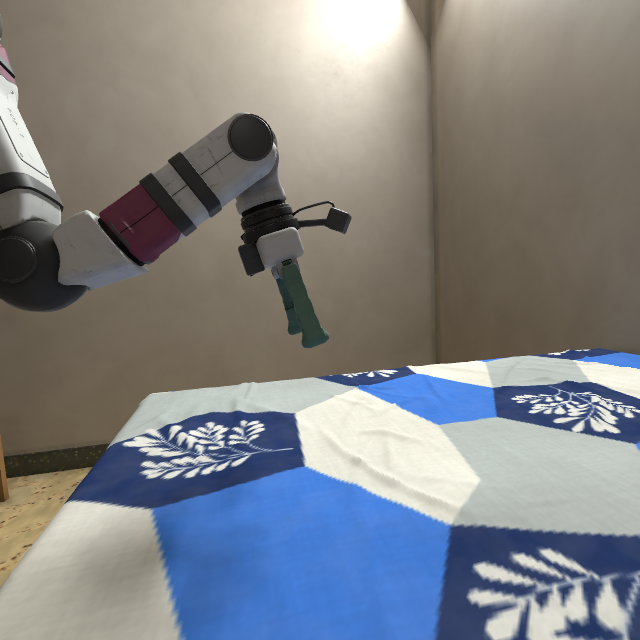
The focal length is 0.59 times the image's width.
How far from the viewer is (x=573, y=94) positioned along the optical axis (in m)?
1.189

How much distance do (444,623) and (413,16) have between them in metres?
2.422

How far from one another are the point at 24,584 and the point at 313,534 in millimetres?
234

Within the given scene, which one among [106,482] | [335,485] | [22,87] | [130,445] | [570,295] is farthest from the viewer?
[22,87]

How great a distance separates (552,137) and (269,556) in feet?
4.847

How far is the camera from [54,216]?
395 mm

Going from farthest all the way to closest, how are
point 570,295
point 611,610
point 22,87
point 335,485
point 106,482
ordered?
point 22,87 → point 570,295 → point 106,482 → point 335,485 → point 611,610

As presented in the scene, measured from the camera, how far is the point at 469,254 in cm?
176.5

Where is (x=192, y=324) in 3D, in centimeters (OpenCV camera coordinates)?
(-60.3, 2.1, 183.8)

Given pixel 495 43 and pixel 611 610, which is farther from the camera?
pixel 495 43

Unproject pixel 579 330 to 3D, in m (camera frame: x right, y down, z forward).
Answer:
(0.818, 0.033, 1.226)

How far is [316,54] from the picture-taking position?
1848 mm

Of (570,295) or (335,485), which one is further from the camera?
(570,295)

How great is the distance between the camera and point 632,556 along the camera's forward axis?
0.308 m

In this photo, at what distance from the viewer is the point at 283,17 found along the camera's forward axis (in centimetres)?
180.1

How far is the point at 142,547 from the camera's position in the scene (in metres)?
0.346

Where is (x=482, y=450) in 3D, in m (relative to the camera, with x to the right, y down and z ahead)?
(0.211, 0.169, 0.504)

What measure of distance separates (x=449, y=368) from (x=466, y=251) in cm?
102.1

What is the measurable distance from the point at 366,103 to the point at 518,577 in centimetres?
206.2

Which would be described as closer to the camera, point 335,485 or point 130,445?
point 335,485

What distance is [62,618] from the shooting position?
0.276 metres

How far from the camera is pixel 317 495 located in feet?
1.368

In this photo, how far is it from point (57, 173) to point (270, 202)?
169.4cm
